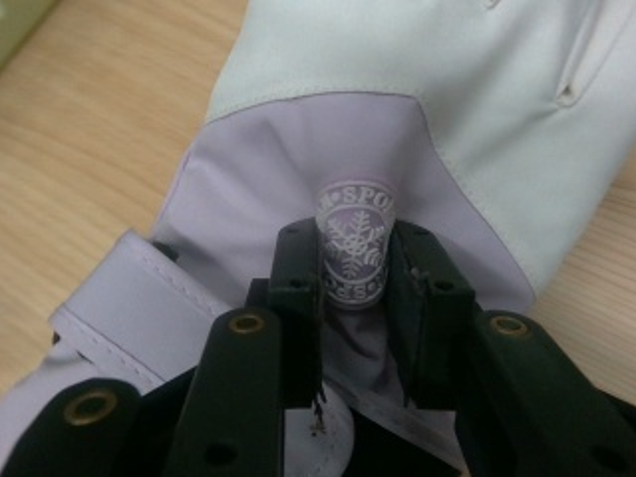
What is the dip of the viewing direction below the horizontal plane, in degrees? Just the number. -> 71
